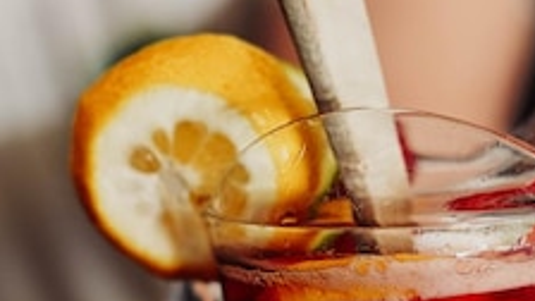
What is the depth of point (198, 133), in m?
0.56
